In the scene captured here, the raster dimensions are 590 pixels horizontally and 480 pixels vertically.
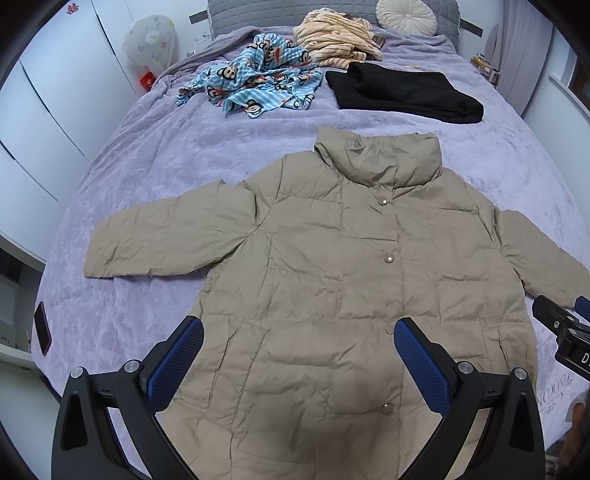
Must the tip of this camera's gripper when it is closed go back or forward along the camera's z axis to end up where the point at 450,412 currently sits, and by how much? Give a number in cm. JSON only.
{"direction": "back", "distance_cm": 8.6}

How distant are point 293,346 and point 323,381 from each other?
54 mm

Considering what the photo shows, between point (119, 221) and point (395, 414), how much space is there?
56.2 cm

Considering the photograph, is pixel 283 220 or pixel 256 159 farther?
pixel 256 159

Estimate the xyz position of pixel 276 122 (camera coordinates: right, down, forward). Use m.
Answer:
(-0.046, -0.289, 0.455)

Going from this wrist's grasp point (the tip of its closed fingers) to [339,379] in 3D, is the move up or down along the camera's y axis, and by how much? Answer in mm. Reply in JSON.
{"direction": "down", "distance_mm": 108}

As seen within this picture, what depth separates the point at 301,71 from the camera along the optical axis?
2.032ft

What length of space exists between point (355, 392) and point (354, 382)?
0.043 ft

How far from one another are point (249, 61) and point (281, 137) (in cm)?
32.8

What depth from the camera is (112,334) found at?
294 millimetres

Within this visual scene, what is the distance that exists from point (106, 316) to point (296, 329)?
36.8cm

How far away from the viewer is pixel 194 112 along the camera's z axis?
556 millimetres

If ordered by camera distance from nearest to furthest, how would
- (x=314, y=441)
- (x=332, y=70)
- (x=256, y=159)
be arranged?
1. (x=314, y=441)
2. (x=256, y=159)
3. (x=332, y=70)

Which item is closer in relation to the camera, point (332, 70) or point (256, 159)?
point (256, 159)

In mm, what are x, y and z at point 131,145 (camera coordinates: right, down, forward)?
(-525, -338, 530)

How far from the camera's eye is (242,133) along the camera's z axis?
0.46 m

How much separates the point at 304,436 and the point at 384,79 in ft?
2.46

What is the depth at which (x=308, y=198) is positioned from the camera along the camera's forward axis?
13.92 inches

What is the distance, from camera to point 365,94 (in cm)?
47.9

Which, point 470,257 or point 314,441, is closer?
point 314,441

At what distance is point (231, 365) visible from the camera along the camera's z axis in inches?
9.69

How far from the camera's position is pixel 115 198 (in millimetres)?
432

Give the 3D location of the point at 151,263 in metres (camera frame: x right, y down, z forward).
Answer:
(-0.238, 0.019, 0.320)

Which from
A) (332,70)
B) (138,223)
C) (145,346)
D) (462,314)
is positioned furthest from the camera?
(332,70)

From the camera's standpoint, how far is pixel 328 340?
0.25 meters

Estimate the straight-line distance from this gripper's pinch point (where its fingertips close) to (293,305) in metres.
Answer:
0.15

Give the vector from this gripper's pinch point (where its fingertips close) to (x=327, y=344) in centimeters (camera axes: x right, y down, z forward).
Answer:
(3.6, 7.2, 11.8)
